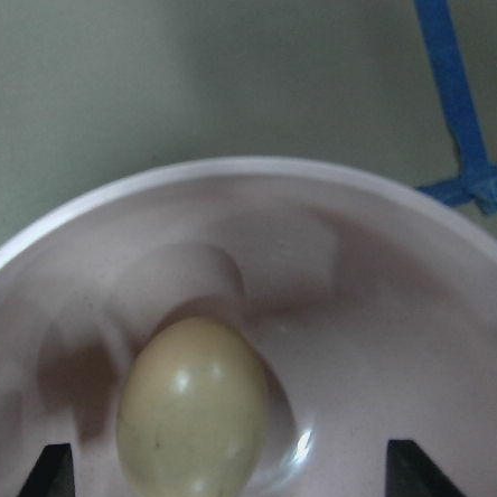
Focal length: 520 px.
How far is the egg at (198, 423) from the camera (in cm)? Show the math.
Real size ≈ 4.2 cm
Opposite edges: (122, 398), (263, 445)
Apparent size = √((263 − 122)² + (445 − 398)²) = 149 px
Distance from the camera = focal length × real size / apparent size = 520 × 4.2 / 149 = 14.7 cm
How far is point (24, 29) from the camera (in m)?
0.159
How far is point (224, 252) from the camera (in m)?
0.161
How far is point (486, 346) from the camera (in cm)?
16.4
